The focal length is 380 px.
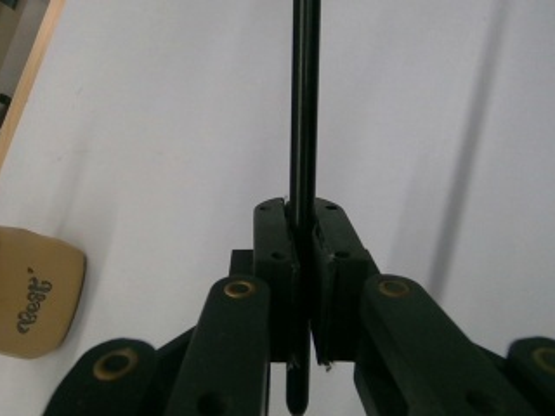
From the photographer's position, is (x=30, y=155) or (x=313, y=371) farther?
(x=30, y=155)

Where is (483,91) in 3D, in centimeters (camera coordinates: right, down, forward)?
(8.2, -4.7, 15.4)

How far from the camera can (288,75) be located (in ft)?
0.671

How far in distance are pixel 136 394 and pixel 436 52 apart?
0.174m

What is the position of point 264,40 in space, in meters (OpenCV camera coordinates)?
(-0.008, -0.098, 0.219)

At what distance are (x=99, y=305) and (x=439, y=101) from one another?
0.225 metres

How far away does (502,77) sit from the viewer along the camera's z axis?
5.97 inches

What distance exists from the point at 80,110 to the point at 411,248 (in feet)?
0.931

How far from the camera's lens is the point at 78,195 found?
278 millimetres

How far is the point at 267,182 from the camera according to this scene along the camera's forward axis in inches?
7.65

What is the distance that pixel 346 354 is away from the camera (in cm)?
8.0

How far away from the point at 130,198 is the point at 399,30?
0.609 feet

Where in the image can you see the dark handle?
[304, 111]

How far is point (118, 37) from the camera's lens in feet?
0.990

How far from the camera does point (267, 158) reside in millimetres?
198

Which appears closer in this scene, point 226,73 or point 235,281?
point 235,281

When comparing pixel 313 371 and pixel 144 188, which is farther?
pixel 144 188

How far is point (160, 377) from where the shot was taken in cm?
5.6
